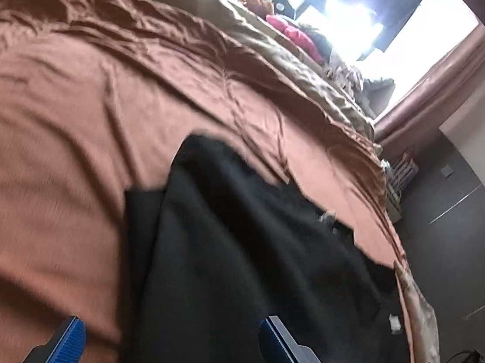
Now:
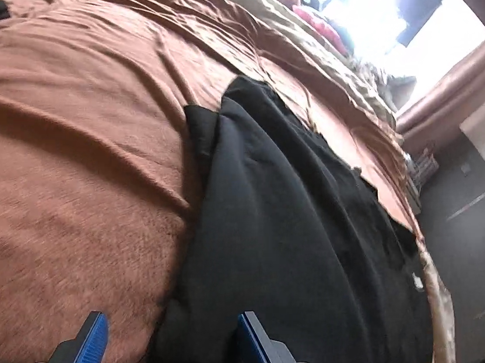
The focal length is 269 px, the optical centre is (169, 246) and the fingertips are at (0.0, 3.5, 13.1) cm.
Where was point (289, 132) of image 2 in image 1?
[247, 206]
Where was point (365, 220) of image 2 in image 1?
[334, 290]
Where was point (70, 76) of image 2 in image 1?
out of view
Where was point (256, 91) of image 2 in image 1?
[210, 156]
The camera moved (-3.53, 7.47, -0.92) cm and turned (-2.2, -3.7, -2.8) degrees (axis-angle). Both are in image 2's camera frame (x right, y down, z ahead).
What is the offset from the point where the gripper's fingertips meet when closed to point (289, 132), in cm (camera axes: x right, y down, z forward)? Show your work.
Same point in image 1: (247, 206)
Lens distortion: too large to triangulate
Estimated depth ≈ 22.8 cm
Right of the camera ≈ 11.8 cm
Down from the camera ≈ -11.2 cm
From the fingertips = (right, down, depth) - fingertips = (11.8, -11.2, 22.8) - (0.0, 3.5, 13.1) = (11.8, -14.7, 9.7) cm
If I closed now, would that point be between the fingertips? no
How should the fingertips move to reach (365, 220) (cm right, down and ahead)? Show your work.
Same point in image 1: (334, 290)
Lens distortion: too large to triangulate
Estimated depth ≈ 25.0 cm
Right of the camera ≈ 22.7 cm
Down from the camera ≈ -3.0 cm
From the fingertips = (right, down, depth) - fingertips = (22.7, -3.0, 25.0) - (0.0, 3.5, 13.1) = (22.7, -6.5, 11.9) cm
If I closed now, would that point be between the fingertips? no
